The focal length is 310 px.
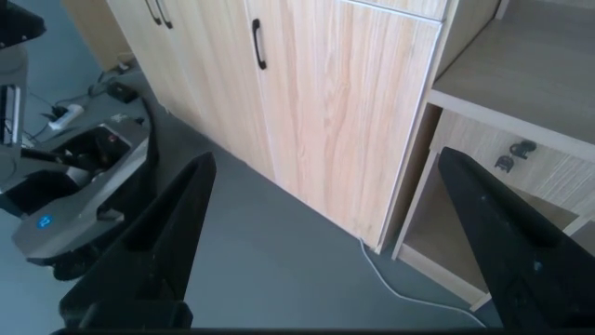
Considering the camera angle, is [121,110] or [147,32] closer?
[147,32]

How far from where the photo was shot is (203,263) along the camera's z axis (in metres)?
1.021

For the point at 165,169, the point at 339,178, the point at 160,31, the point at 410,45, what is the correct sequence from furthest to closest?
the point at 165,169, the point at 160,31, the point at 339,178, the point at 410,45

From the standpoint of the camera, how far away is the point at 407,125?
595 mm

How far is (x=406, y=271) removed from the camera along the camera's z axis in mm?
976

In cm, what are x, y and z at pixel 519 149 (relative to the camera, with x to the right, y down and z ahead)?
(35.2, -4.1, 48.6)

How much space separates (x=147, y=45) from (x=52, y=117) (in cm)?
77.2

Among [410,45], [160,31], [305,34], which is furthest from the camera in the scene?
[160,31]

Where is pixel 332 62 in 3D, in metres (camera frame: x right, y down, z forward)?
(0.066, -0.224, 0.609)

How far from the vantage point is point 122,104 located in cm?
151.3

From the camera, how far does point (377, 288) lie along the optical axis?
94.1cm

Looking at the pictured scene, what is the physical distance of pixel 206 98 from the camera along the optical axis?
3.382 ft

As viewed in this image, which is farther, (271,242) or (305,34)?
(271,242)

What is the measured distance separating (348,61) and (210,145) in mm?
882

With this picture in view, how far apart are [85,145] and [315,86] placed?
34.56 inches

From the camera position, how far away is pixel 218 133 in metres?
1.146

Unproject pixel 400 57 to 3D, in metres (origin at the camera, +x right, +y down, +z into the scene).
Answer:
(0.172, -0.200, 0.518)

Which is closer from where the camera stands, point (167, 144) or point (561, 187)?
point (561, 187)

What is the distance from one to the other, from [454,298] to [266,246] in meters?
0.608

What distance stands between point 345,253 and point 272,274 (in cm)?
24.7

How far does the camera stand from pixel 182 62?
0.990m

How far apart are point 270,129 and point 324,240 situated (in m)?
0.421

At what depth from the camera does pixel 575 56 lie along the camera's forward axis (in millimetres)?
549
